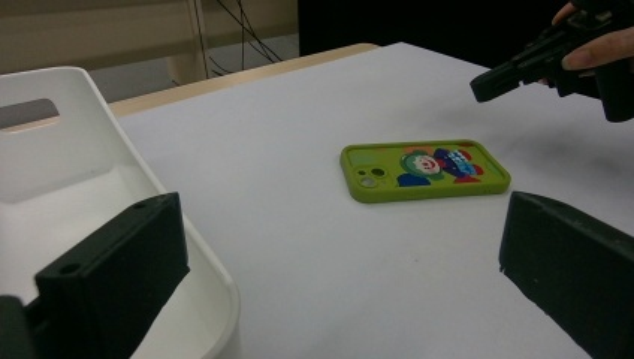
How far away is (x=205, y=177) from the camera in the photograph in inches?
11.93

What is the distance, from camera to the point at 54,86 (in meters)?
0.25

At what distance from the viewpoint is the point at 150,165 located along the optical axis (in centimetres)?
31.6

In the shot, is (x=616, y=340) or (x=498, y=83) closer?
(x=616, y=340)

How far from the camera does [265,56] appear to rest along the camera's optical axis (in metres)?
2.04

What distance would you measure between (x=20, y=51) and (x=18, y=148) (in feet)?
4.77

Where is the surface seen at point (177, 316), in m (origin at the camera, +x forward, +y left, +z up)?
(0.194, 0.083, -0.082)

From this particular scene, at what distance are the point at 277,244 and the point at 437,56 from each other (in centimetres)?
55.2

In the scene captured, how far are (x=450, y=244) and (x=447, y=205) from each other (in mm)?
49

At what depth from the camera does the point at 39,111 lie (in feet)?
5.11

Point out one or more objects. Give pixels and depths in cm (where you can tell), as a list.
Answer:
- long white bin [112, 135]
- phone [425, 171]: 30.6 cm

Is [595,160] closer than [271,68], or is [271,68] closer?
[595,160]

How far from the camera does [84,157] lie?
0.29 m

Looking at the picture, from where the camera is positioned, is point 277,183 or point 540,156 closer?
point 277,183

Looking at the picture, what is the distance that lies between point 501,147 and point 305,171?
0.23m

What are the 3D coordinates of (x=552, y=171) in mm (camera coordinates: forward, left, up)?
(341, -252, 10)

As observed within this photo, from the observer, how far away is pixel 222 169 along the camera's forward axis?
1.033ft

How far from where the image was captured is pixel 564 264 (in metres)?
0.07
